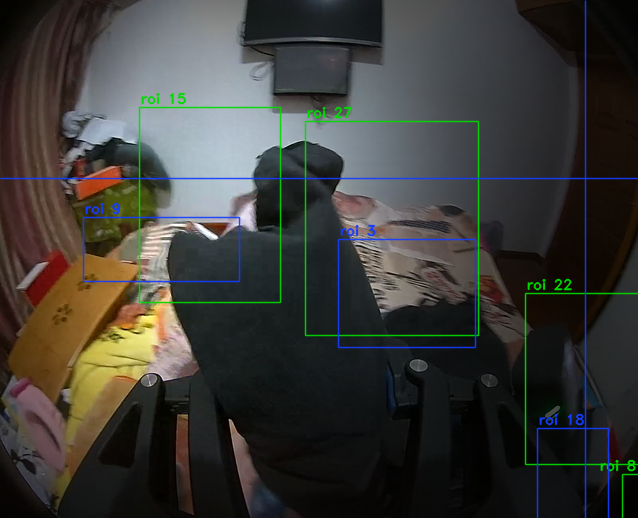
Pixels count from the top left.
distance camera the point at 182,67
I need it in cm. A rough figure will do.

93 cm.

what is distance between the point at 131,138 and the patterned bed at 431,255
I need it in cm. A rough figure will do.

Best guess: 153 cm.

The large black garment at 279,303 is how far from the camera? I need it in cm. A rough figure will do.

I'd say 7 cm.

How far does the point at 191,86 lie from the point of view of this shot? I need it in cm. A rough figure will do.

Its depth is about 100 cm.

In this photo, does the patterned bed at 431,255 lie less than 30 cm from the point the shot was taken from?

No

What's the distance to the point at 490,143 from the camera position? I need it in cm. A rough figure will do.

114 cm or so.

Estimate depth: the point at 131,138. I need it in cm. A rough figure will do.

Roughly 95 cm from the viewpoint.

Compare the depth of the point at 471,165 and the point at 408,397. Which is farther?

Farther: the point at 471,165

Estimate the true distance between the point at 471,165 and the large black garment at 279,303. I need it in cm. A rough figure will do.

They're about 161 cm apart.

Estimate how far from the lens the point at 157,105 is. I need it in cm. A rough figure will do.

Its depth is about 103 cm.

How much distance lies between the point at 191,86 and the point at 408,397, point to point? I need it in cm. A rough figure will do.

My estimate is 158 cm.

